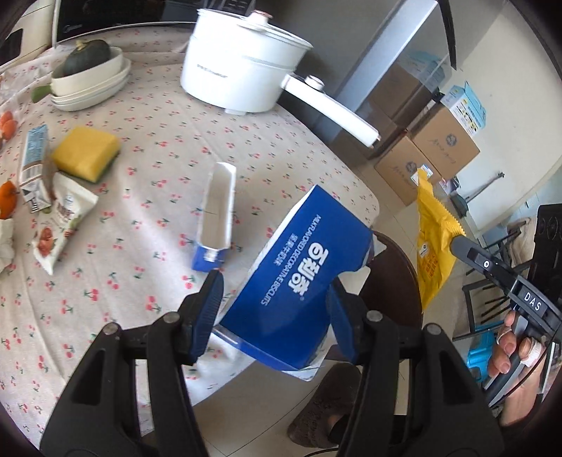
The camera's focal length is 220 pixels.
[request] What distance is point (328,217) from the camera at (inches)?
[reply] 4.3
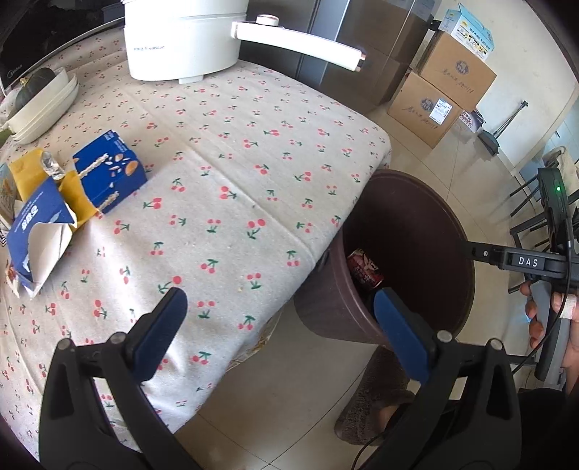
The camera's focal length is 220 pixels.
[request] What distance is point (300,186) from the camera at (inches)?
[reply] 8.1
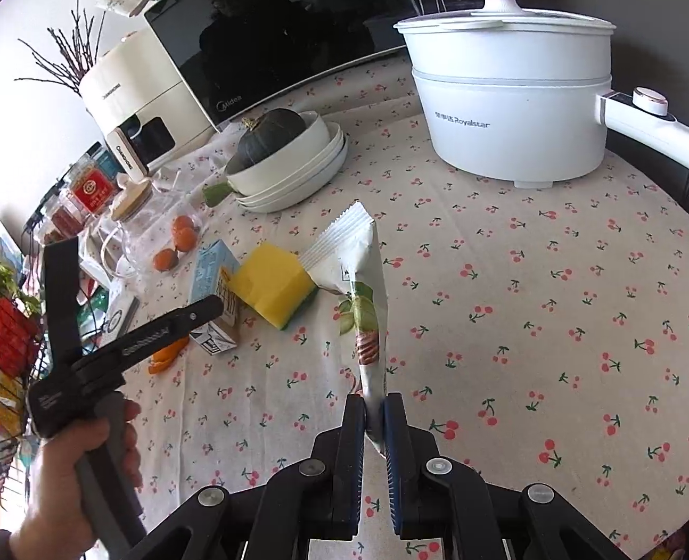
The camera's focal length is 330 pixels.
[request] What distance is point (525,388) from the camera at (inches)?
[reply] 6.7
